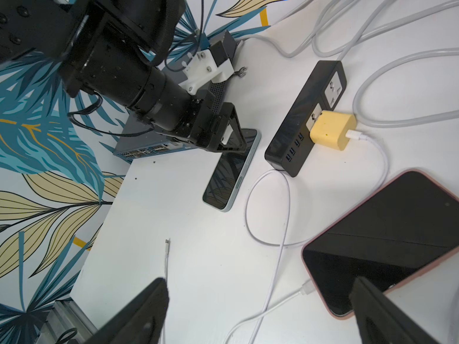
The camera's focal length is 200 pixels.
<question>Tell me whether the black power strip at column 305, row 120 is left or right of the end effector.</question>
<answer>Right</answer>
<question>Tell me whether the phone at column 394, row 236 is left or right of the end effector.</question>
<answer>Right</answer>
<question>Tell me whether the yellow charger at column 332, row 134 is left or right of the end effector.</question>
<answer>Right</answer>
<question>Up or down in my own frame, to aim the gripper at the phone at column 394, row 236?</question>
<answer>Down</answer>
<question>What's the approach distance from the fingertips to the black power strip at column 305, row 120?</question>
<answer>Roughly 197 millimeters</answer>
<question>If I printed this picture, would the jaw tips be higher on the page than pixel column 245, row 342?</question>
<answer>Yes</answer>
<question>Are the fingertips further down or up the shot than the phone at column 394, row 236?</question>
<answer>Down</answer>
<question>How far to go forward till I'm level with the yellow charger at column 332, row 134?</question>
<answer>Roughly 181 millimeters</answer>
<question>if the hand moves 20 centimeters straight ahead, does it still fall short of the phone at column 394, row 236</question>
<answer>No</answer>
